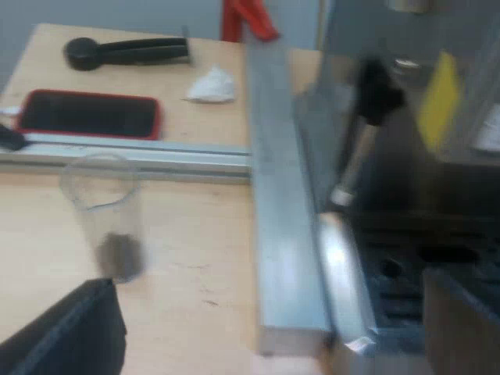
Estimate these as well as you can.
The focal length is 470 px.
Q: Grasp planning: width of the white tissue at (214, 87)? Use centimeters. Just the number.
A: 4.9
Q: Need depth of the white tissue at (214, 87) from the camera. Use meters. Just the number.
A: 0.562
